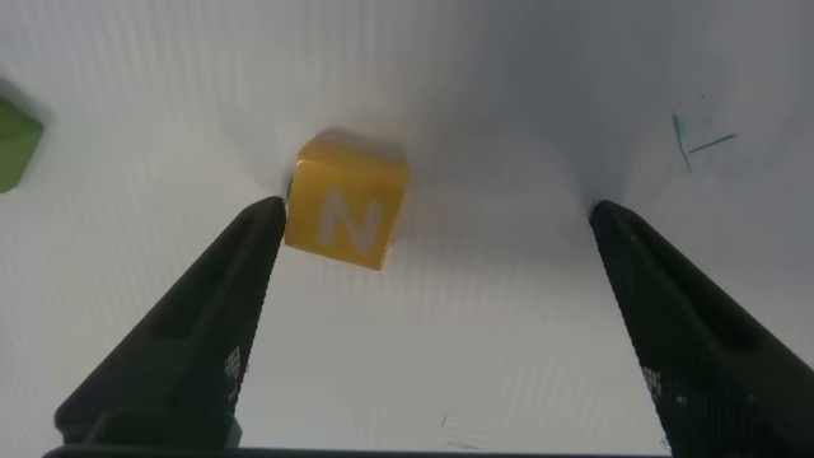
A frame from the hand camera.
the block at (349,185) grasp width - 29 mm
